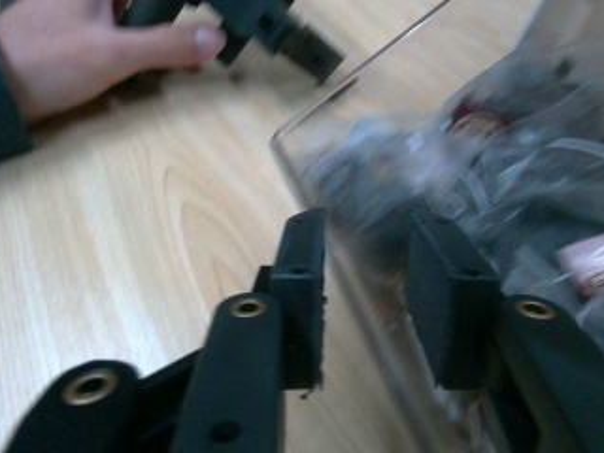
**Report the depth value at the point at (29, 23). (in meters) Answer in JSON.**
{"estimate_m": 0.21}

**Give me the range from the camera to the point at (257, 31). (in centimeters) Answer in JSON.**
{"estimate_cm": 22}

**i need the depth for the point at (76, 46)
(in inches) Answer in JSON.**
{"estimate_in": 9}

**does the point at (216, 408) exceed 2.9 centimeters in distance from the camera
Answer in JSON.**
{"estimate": true}

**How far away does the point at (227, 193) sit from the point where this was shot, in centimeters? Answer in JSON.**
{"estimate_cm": 22}

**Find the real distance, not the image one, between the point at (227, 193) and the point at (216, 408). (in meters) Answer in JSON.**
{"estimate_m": 0.18}

